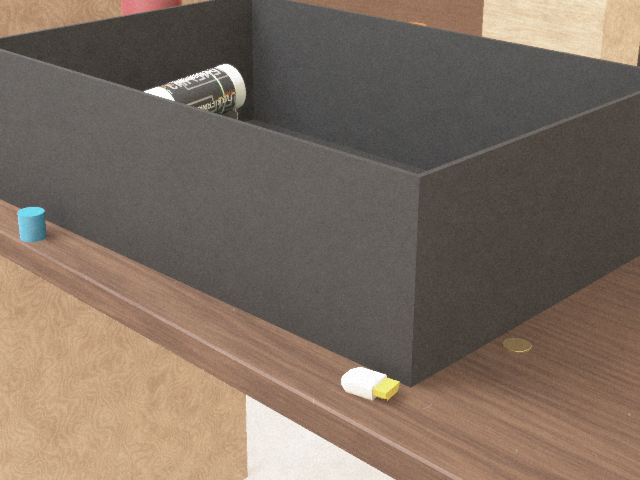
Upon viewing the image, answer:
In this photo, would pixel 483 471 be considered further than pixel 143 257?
No

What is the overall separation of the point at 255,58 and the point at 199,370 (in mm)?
650

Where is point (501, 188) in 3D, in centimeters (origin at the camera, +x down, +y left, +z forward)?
(-4.0, -14.1, 86.6)

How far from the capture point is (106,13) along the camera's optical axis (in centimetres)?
156.5

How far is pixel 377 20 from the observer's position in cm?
129.0

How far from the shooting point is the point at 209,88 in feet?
4.01

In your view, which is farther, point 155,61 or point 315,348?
point 155,61

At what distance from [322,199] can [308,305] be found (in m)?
0.10

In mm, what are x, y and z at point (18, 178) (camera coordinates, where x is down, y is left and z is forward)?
(-65, 319, 1176)

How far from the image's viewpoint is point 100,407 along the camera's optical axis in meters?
1.76

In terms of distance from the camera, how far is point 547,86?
115.5 centimetres

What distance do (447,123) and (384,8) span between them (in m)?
3.34

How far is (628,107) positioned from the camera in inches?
38.66

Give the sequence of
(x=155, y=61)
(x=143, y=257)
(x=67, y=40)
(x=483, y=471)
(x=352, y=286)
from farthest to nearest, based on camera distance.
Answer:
1. (x=155, y=61)
2. (x=67, y=40)
3. (x=143, y=257)
4. (x=352, y=286)
5. (x=483, y=471)

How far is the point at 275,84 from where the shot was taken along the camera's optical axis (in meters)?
1.44

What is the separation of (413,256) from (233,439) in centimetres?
126.8

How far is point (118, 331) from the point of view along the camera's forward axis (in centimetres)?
174.5
